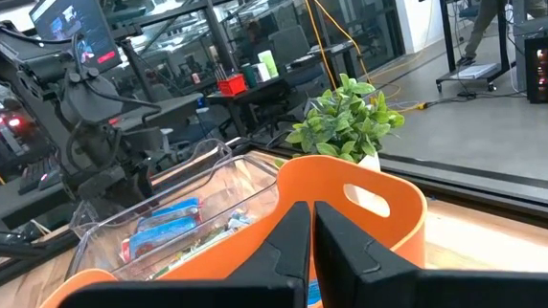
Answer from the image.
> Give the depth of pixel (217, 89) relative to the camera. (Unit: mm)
approx. 2709 mm
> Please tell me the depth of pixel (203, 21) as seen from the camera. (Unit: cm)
approx. 346.8 cm
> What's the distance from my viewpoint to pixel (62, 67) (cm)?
approx. 40.8 cm
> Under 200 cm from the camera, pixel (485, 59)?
no
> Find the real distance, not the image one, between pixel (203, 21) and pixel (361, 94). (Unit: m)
approx. 3.497 m
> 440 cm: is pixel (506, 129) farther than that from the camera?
no
